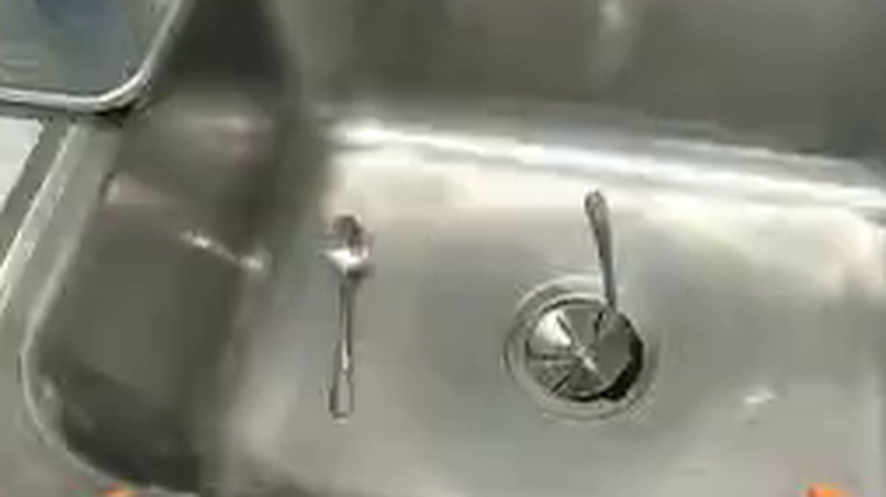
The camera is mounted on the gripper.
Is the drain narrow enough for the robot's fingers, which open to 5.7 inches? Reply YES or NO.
YES
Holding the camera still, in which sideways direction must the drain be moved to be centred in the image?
Left
